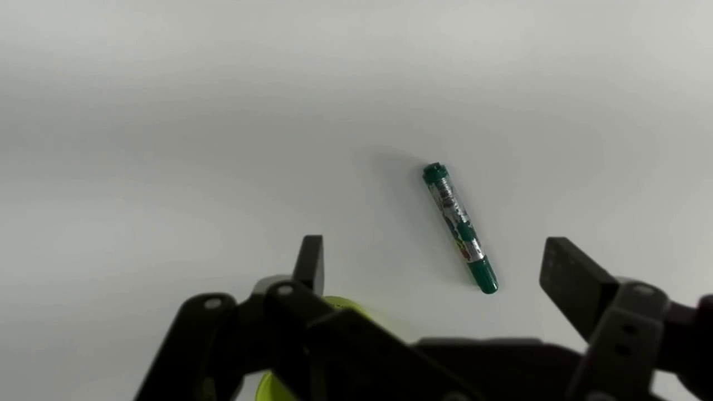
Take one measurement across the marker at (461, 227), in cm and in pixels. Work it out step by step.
Actual size ≈ 12.3 cm
Endpoints: (430, 164), (494, 292)
Size in the image = √((494 − 430)² + (292 − 164)²) = 143 px
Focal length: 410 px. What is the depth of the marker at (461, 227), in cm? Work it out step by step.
Distance from the camera = focal length × actual size / size in the image = 410 × 12.3 / 143 = 35.3 cm
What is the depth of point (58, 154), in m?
0.345
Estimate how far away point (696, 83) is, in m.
0.311
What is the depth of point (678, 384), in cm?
37.0
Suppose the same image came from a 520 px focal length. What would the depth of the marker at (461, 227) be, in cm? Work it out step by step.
Distance from the camera = focal length × actual size / size in the image = 520 × 12.3 / 143 = 44.7 cm
